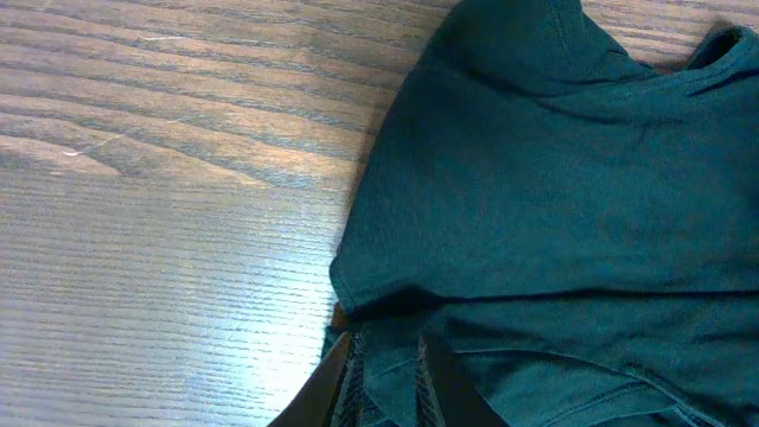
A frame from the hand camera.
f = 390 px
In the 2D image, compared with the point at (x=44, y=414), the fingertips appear higher.
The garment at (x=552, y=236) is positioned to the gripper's right.
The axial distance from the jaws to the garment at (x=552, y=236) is 4.0 inches.
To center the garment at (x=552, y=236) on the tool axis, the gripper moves 3.4 inches to the right and 1.0 inches down.
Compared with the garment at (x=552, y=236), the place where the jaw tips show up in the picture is lower.
